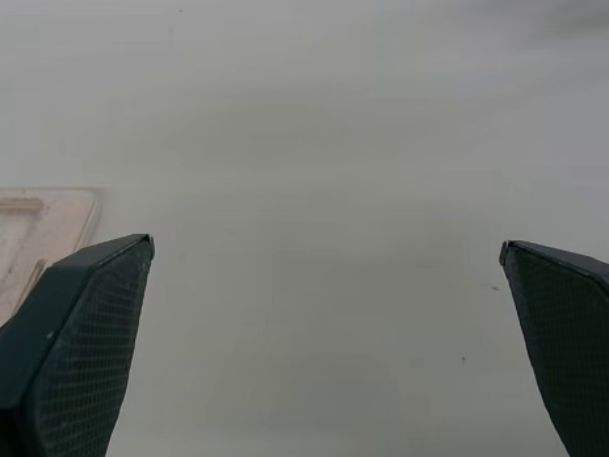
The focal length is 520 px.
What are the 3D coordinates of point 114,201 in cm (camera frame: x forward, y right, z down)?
(20.7, -7.7, -1.1)

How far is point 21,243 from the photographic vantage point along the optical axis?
194mm

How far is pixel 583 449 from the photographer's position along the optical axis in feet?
0.252

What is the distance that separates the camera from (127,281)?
87mm

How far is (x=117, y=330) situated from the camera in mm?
81

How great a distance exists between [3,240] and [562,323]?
0.194 meters

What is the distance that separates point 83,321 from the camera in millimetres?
68

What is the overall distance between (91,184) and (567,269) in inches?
7.38

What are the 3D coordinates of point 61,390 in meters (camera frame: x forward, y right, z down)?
(0.063, -0.030, 0.020)

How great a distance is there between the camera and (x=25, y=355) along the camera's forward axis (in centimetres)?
6.0

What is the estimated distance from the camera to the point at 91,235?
19.4cm

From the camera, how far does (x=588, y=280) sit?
76 millimetres

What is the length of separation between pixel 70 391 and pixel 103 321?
0.49 inches

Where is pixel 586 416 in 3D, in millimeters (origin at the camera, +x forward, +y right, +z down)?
(76, 41, 28)

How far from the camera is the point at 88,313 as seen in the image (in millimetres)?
69
